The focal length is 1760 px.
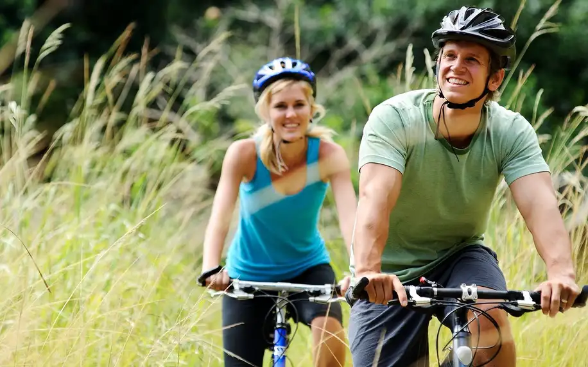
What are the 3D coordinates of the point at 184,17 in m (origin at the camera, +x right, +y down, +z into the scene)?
(-1.62, -2.47, 26.00)

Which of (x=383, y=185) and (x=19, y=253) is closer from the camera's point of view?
(x=383, y=185)

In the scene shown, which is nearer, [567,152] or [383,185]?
[383,185]

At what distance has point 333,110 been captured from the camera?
21.0 m

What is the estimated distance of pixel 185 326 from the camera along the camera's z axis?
6.74 meters

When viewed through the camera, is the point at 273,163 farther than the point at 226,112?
No

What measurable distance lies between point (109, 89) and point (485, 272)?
16.6 ft

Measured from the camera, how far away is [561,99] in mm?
20078

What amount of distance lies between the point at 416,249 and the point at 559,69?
14.1 metres

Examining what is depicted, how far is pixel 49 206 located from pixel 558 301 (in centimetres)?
490

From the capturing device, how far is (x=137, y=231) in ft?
33.4

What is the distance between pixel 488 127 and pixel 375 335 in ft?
2.81

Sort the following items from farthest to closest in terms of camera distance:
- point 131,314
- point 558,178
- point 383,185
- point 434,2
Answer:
point 434,2, point 558,178, point 131,314, point 383,185

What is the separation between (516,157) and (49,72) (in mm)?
18238

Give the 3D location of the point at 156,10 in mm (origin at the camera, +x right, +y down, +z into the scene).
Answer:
(-2061, -2602, 26422)

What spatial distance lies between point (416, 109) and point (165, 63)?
20.4 meters

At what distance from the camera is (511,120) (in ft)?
20.9

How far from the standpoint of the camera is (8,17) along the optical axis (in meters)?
22.8

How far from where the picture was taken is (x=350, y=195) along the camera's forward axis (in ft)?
27.1

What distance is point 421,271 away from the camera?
21.2 ft

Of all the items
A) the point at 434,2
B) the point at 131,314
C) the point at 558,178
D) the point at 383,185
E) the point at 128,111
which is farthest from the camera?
the point at 128,111

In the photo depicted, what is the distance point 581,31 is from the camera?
63.2 feet

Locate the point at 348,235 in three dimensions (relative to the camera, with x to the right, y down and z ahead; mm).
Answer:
(250, 238, 7992)
